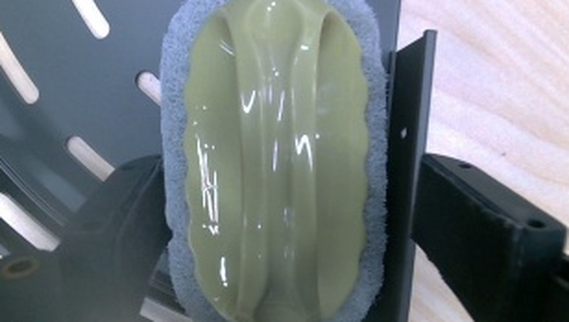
[request] Point to the olive plastic-backed grey scrub sponge, then give the depth in cm.
[reply] <276, 158>, 11 centimetres
